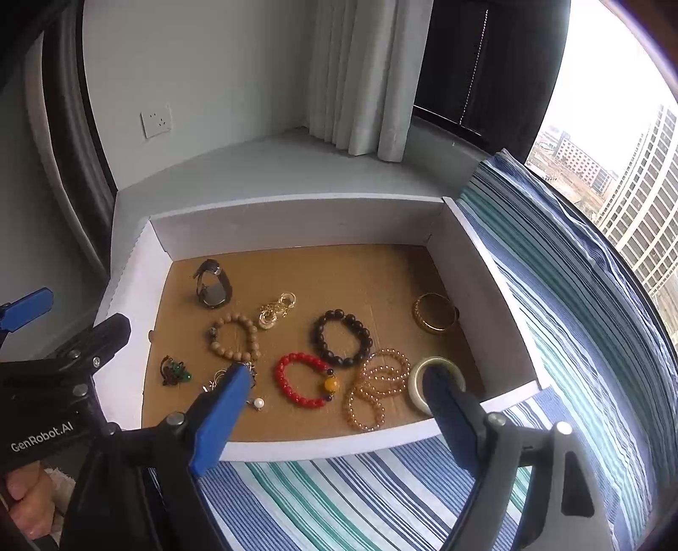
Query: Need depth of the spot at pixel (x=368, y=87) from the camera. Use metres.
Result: 0.489 metres.
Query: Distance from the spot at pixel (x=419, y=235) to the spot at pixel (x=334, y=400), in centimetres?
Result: 30.1 centimetres.
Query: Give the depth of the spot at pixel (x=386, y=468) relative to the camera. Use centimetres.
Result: 23.6 centimetres.
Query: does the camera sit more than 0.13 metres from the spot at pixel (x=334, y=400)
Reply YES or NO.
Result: YES.
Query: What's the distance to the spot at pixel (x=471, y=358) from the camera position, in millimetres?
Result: 318 millimetres.
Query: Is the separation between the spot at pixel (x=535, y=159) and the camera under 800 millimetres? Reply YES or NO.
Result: YES.
